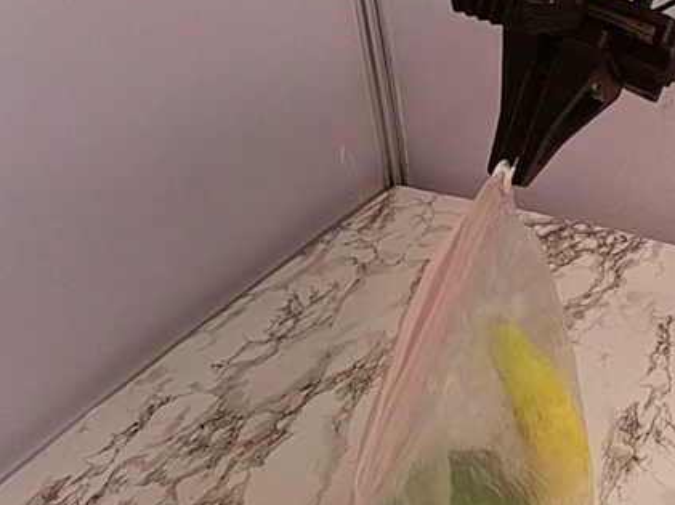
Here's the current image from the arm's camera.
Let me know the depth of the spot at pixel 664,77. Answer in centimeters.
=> approx. 21.4 centimeters
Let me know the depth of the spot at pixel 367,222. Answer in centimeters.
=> approx. 81.9 centimeters
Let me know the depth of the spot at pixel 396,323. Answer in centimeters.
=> approx. 60.3 centimeters
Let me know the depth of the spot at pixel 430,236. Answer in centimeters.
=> approx. 75.1 centimeters
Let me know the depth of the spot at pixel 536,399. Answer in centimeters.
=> approx. 24.0 centimeters
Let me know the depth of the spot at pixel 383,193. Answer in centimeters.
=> approx. 90.0 centimeters
